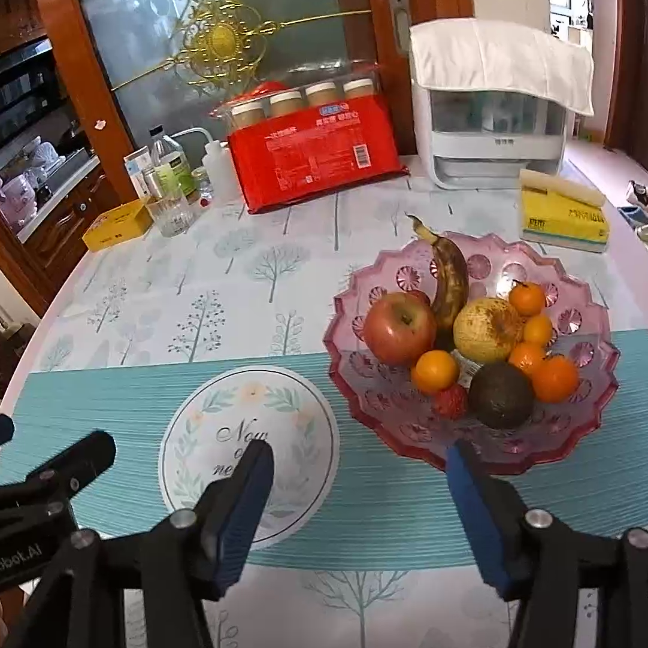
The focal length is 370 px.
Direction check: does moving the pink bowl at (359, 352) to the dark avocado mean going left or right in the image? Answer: right
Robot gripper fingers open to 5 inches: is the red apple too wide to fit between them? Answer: no
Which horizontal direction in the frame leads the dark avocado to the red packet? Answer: left
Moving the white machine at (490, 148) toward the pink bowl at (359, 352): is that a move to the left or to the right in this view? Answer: left
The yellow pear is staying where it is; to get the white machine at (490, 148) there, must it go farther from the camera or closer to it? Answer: closer
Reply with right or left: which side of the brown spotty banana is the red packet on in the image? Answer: left
